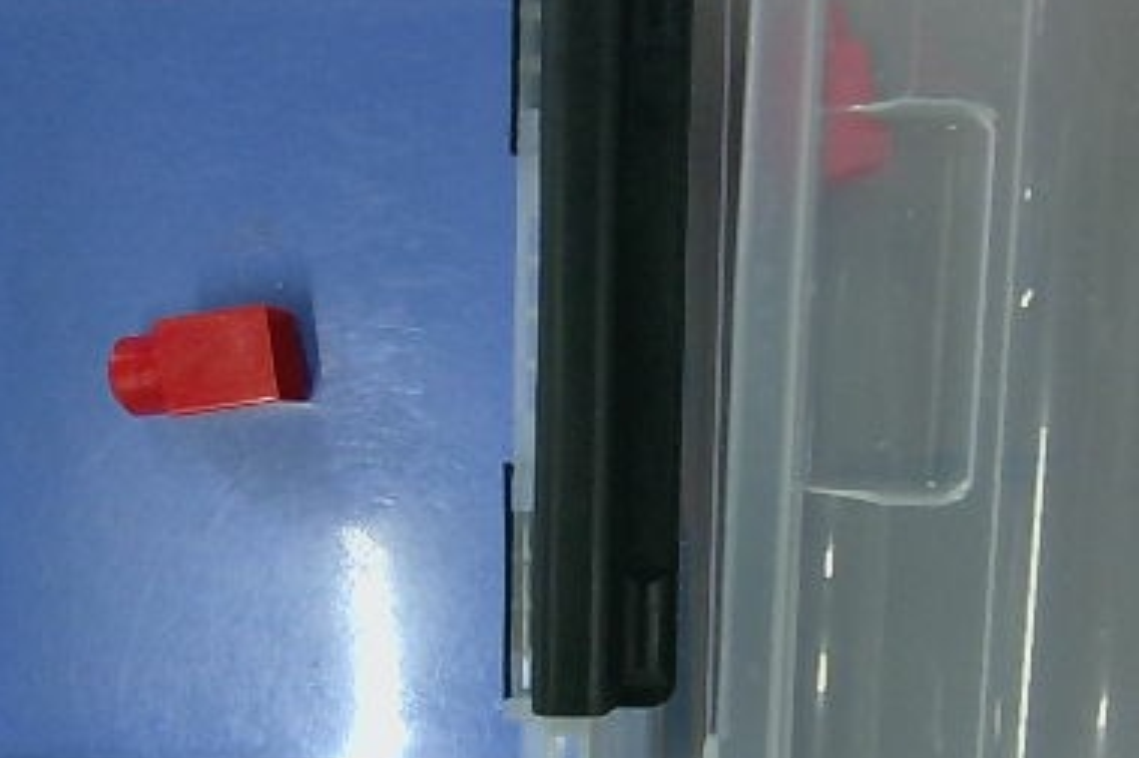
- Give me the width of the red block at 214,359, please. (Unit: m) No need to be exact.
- ~0.03 m.
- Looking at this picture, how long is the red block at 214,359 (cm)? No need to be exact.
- ~6 cm.
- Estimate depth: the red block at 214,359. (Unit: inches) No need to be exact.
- ~18 in.
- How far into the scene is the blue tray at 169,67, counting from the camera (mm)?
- ~468 mm.
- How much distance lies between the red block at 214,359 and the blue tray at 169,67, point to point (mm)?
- ~104 mm.
